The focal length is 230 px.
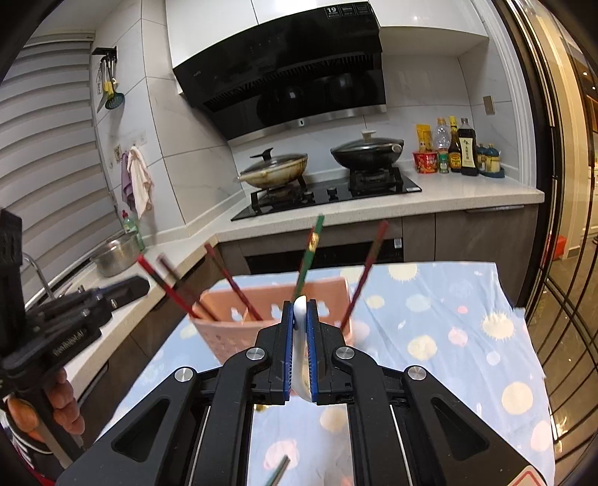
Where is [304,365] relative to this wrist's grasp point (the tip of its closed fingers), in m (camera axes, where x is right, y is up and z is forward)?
(0.001, -0.022, -0.021)

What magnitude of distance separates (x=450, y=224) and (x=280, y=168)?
67.6 cm

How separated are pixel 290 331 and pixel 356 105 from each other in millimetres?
1175

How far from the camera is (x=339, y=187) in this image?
3.227 feet

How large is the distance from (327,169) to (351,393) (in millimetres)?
1255

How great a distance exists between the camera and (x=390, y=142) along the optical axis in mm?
764

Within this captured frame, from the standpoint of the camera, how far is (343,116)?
1.02m

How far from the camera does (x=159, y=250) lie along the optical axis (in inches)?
33.42

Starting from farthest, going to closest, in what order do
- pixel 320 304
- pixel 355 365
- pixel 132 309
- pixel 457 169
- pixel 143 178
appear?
pixel 457 169, pixel 143 178, pixel 132 309, pixel 320 304, pixel 355 365

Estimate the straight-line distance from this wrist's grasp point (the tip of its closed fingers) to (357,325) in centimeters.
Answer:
26.9

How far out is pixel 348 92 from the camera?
0.90m

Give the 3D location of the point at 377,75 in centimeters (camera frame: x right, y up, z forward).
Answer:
(34.9, 79.6, 78.2)

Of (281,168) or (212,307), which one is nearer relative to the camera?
(212,307)

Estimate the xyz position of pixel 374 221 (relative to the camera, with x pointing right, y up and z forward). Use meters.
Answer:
(0.235, 0.094, 0.711)

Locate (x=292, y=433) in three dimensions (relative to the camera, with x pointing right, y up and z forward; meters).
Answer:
(-0.009, -0.223, 0.219)

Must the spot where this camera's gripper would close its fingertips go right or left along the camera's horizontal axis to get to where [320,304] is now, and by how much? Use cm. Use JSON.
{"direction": "right", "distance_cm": 2.3}

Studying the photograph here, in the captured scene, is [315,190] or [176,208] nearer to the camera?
[176,208]

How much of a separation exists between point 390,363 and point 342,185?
0.88 m

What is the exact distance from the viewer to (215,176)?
1102 millimetres

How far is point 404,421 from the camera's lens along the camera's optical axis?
0.05 metres

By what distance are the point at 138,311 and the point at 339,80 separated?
1172 mm

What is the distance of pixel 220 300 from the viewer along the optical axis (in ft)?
0.95

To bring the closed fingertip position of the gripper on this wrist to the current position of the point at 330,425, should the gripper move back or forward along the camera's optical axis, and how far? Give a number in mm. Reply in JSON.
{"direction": "forward", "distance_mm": 91}

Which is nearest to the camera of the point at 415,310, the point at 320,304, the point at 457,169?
the point at 320,304

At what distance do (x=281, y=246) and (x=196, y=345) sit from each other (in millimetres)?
494

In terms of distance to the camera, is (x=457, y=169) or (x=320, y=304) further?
(x=457, y=169)

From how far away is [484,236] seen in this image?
25.02 inches
